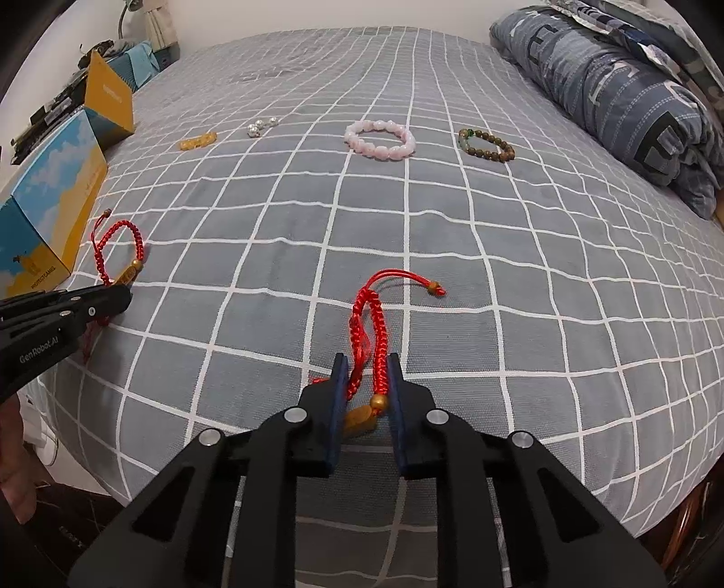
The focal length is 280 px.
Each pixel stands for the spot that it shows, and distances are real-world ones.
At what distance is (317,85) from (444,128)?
0.912ft

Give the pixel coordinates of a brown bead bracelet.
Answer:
(487, 145)

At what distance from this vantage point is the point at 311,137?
240 millimetres

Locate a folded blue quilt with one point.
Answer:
[625, 91]

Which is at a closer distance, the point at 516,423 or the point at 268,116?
the point at 516,423

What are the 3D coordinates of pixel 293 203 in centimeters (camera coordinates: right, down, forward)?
(-5.3, -6.4, 18.4)

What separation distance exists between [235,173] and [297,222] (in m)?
0.098

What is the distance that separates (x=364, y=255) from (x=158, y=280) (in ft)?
0.451

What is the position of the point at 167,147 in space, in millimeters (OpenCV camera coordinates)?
(-266, -194, 257)

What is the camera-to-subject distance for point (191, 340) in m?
0.124

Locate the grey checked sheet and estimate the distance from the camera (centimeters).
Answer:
[317,204], 18.5 centimeters

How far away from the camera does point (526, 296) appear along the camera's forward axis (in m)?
0.149

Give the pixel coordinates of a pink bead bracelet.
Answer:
[380, 139]

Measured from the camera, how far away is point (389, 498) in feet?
0.298

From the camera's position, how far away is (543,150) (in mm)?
255

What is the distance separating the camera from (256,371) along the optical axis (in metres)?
0.119

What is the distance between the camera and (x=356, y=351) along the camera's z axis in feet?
0.406

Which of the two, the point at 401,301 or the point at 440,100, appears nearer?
the point at 401,301

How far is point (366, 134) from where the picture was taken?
0.246 metres

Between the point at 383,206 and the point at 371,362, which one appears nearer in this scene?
the point at 371,362

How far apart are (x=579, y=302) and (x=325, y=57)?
2.711 ft
